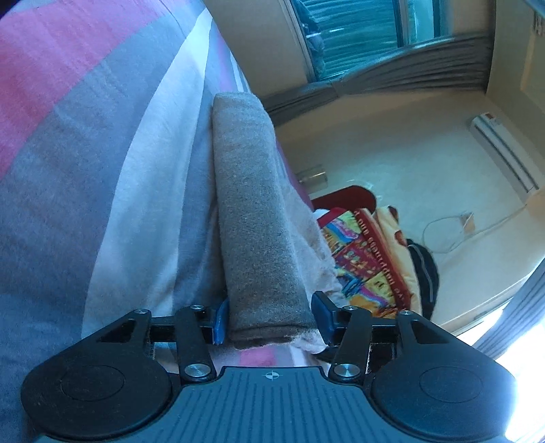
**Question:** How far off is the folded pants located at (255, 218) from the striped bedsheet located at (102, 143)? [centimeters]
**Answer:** 10.5 cm

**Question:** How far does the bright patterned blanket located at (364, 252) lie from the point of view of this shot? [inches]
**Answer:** 37.4 in

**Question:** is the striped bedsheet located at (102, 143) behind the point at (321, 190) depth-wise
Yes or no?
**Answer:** No

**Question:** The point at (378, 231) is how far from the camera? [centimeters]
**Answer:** 97.4 cm

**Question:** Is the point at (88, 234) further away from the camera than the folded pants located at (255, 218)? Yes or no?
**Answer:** No

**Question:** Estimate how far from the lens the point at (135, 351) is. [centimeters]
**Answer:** 6.1 cm

